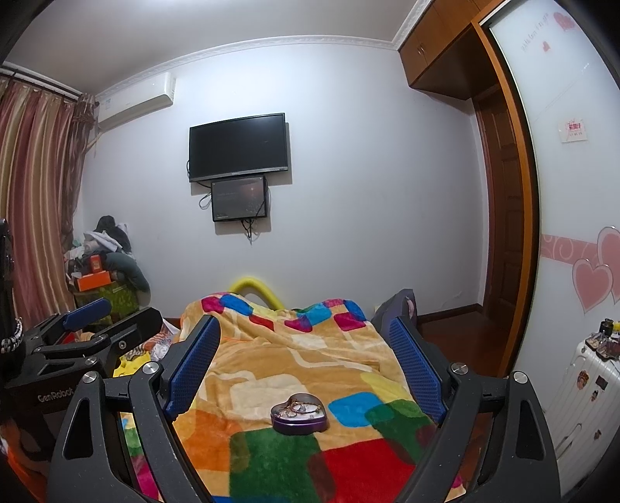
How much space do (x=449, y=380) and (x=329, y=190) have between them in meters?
1.672

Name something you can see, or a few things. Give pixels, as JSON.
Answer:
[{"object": "white suitcase", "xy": [585, 383]}]

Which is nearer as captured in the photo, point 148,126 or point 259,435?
point 259,435

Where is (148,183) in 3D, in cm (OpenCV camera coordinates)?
(-125.2, -59.1, 160.5)

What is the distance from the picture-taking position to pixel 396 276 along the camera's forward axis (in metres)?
1.786

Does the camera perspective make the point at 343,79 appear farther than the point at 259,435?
Yes

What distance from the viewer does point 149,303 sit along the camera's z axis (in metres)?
1.767

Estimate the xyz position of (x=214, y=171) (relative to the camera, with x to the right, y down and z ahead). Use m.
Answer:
(-0.617, -0.597, 1.544)

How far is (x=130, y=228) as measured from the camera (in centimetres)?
165.3

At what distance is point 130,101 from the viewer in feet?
4.388

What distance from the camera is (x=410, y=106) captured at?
1.556 metres

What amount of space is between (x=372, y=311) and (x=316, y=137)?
1.407m

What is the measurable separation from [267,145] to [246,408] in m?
1.556

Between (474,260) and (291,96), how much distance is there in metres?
2.108

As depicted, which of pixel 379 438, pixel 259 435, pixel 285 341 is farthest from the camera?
pixel 285 341

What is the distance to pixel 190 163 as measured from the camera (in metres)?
1.526

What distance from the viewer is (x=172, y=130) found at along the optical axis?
5.064ft

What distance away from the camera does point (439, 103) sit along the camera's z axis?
1.548 metres
